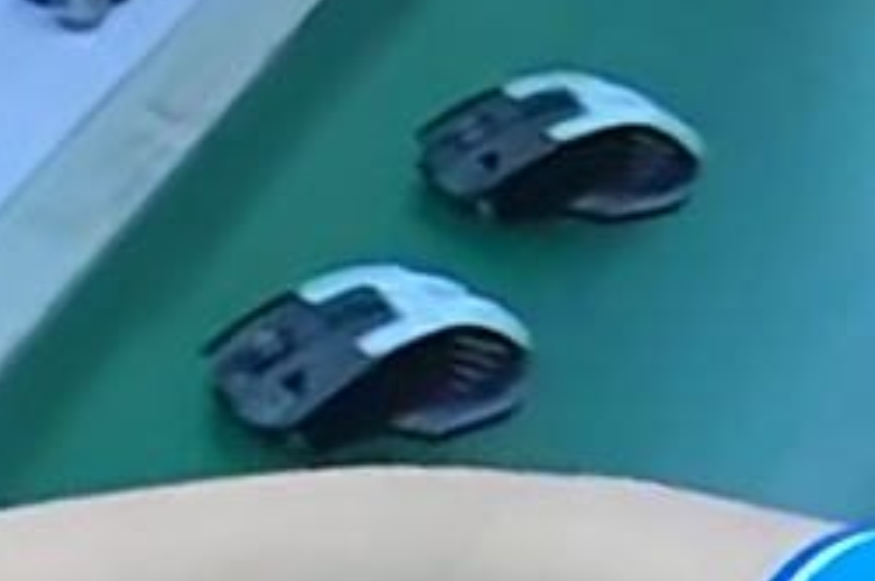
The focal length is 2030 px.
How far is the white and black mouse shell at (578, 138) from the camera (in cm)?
77.1
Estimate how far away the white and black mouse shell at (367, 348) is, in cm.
68.1
